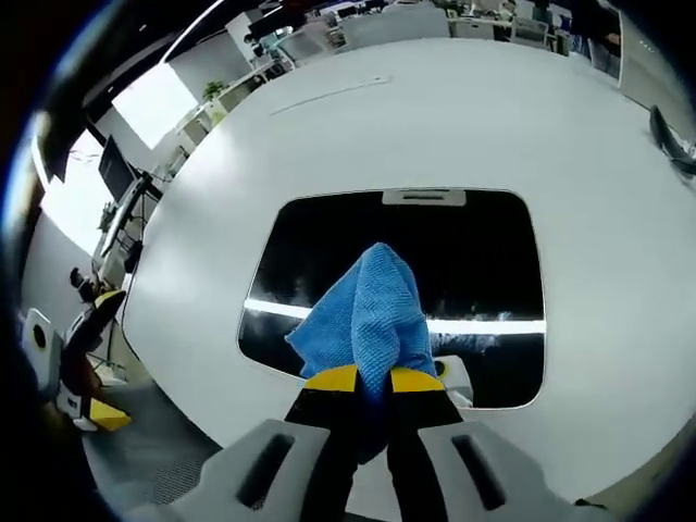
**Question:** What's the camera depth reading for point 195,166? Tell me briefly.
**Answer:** Somewhere near 19.5 in.

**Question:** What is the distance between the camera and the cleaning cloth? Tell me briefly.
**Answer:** Depth: 4.3 in.

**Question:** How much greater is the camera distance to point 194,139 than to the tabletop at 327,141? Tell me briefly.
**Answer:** Looks like 118.5 in.

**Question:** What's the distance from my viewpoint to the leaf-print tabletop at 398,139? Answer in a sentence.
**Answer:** I don't see any leaf-print tabletop in this image.

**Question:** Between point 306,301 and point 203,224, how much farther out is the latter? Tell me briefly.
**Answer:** Something like 4.9 in.

